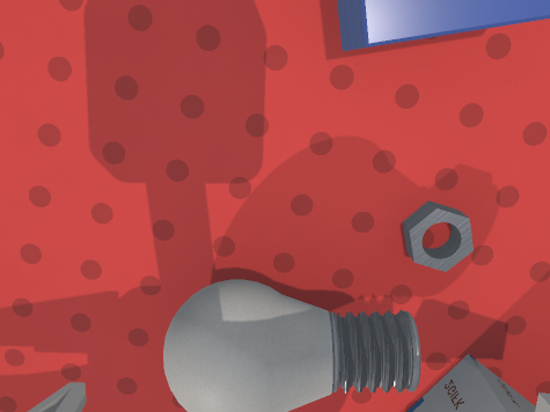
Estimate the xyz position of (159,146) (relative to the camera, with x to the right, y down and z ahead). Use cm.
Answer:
(-3.8, -2.0, 17.5)

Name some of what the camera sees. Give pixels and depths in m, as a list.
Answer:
- bulb (279,354): 0.150 m
- nut (449,248): 0.178 m

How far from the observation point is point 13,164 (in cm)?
17.7

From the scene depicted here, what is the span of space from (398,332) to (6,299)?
138 millimetres

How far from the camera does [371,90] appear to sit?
17.0 cm

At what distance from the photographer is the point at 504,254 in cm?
18.4

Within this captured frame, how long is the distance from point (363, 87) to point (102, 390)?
14.6 centimetres

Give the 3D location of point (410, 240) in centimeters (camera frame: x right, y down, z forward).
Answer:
(4.4, 1.1, 17.3)

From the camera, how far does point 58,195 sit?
0.179m

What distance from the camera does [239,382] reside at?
0.145 metres

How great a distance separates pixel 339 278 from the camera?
187 millimetres

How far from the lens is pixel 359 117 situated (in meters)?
0.172

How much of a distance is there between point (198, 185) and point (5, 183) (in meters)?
0.066

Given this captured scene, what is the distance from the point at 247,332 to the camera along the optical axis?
0.148 m

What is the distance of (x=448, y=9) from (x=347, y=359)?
9.9cm
